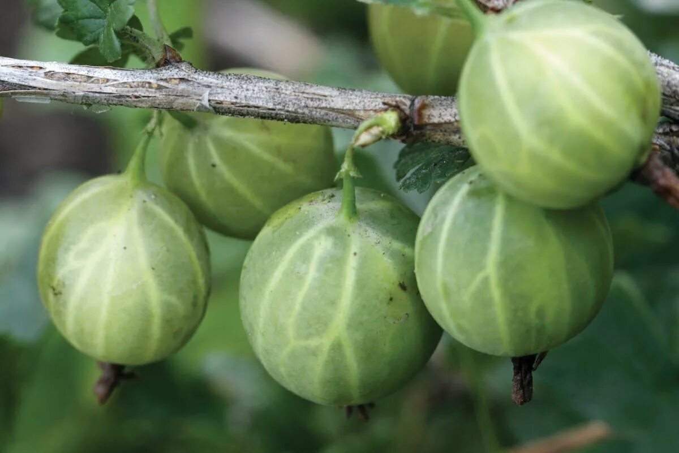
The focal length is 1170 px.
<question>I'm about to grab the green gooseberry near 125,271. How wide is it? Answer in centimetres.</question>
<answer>1.7 centimetres</answer>
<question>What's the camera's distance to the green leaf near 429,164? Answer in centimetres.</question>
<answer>11.6 centimetres</answer>
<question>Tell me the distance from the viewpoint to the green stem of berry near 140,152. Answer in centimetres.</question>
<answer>12.4 centimetres</answer>
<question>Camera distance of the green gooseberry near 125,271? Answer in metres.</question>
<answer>0.117 metres</answer>
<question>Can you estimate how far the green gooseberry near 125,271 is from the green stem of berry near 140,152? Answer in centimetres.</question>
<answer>1.4 centimetres</answer>
